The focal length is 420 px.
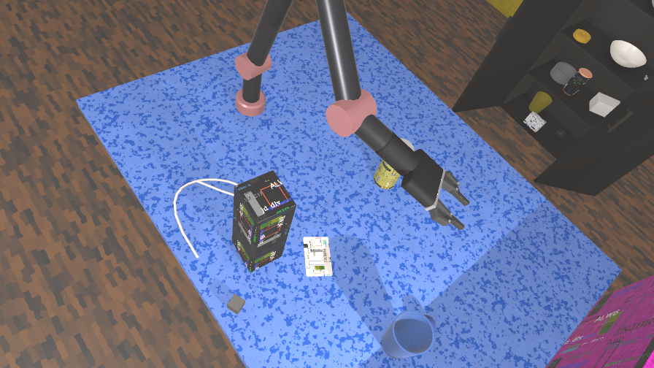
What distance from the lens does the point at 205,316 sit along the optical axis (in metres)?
1.368

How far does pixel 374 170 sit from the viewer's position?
1.010 meters

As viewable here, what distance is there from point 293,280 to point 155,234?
2.801 feet

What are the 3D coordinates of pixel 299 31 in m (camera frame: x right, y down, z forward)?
(-0.081, -0.452, 1.235)

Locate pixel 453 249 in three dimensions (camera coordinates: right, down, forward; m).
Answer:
(0.284, 0.146, 0.935)

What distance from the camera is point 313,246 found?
2.848 feet

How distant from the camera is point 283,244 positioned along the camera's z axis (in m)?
0.788

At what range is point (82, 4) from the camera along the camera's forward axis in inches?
79.55

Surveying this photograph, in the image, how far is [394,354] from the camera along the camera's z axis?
0.748m

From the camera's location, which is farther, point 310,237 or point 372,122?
point 310,237

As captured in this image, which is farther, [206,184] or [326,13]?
[206,184]

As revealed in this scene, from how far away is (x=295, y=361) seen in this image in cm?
74.2

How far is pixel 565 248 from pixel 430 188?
53.9 centimetres

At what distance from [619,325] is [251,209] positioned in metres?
0.793

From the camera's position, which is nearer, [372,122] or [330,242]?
[372,122]

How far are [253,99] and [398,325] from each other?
59.6 centimetres

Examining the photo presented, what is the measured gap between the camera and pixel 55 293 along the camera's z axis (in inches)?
51.69
